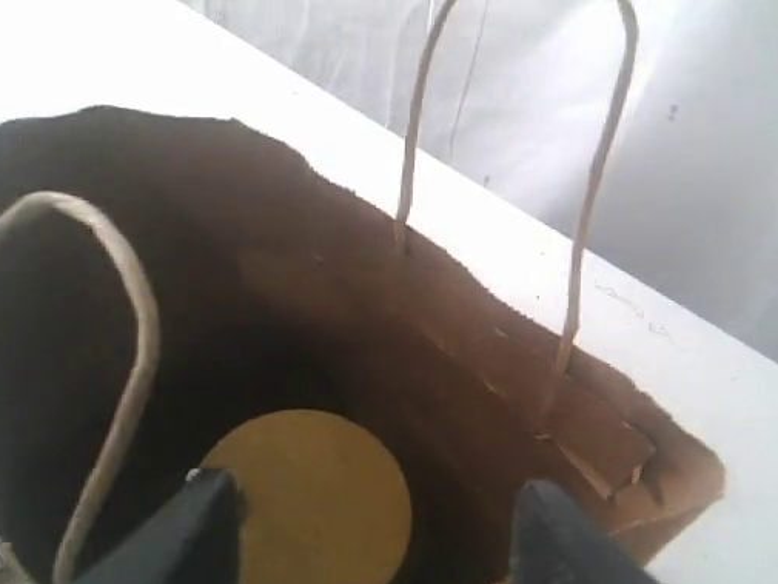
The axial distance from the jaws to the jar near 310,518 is 161 millimeters.
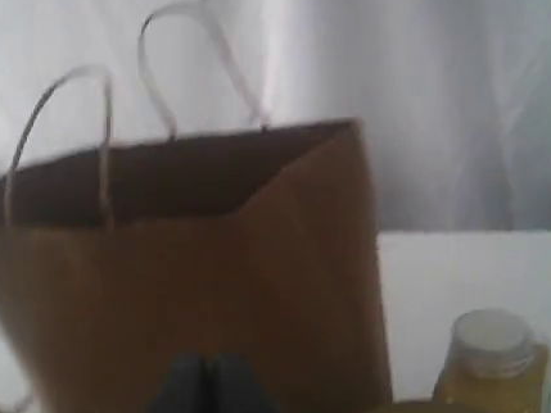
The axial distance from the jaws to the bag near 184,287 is 213 millimeters.
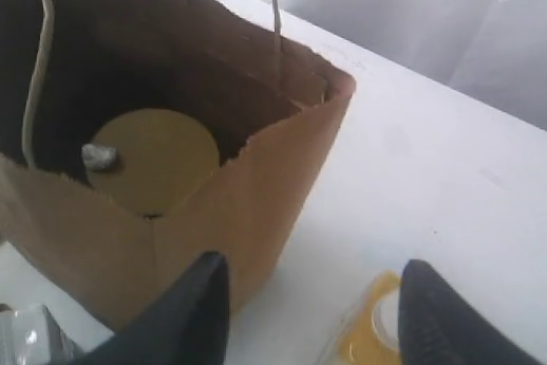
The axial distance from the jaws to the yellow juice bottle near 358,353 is 194 millimeters.
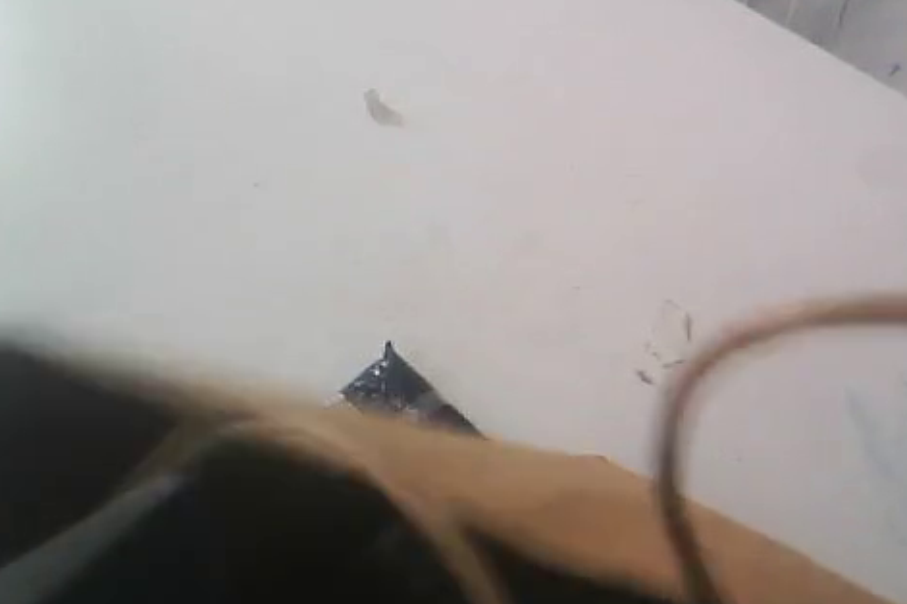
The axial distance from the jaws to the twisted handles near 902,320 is 341 millimeters.
